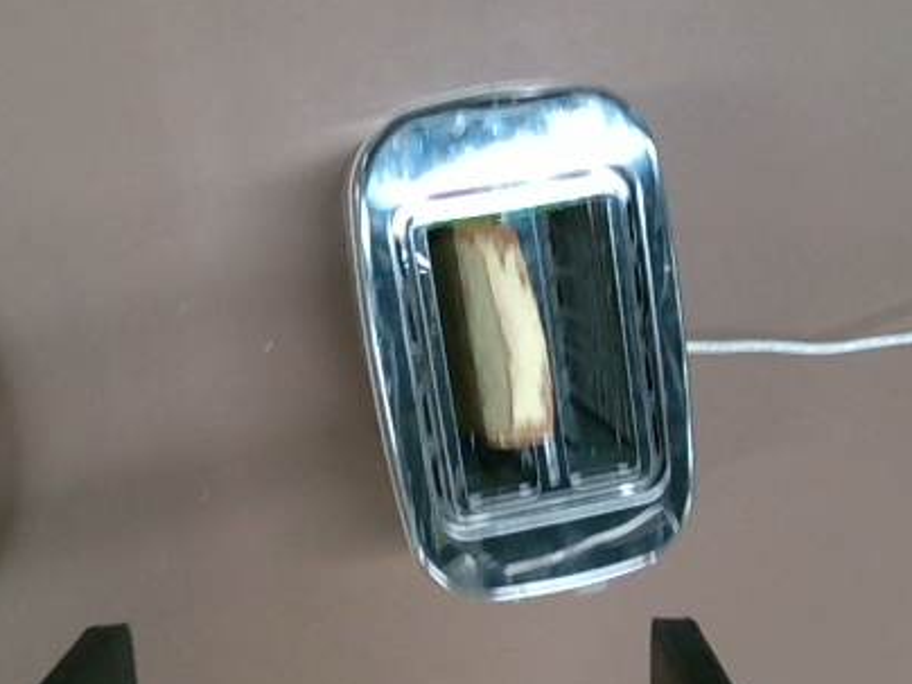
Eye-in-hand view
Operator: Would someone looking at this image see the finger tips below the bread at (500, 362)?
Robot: Yes.
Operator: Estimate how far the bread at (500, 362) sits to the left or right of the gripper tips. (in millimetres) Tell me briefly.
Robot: For the bread at (500, 362): 36mm right.
